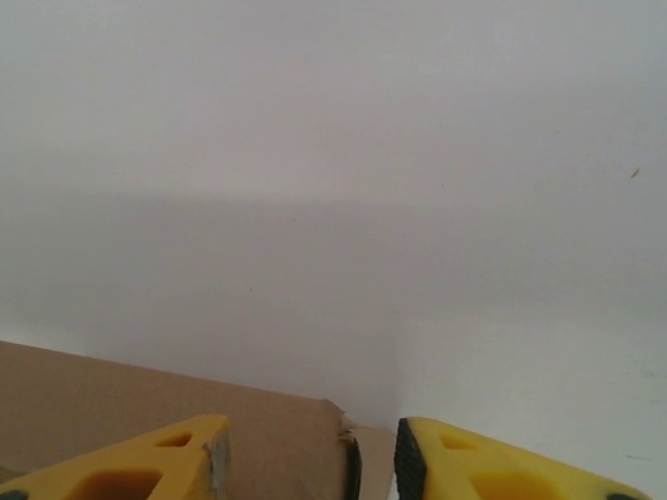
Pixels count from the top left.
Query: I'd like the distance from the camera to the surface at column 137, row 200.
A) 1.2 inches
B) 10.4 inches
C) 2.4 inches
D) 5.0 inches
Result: B) 10.4 inches
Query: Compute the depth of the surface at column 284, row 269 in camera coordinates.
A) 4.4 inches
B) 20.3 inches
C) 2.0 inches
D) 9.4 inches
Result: D) 9.4 inches
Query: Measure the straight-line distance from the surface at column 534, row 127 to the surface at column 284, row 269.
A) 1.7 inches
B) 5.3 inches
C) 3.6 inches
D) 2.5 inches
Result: B) 5.3 inches
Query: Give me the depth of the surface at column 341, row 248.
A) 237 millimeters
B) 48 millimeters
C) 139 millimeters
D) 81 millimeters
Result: A) 237 millimeters
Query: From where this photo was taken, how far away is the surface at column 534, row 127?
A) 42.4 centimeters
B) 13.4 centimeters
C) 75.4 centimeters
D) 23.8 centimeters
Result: D) 23.8 centimeters
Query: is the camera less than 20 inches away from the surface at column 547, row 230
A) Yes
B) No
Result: A) Yes
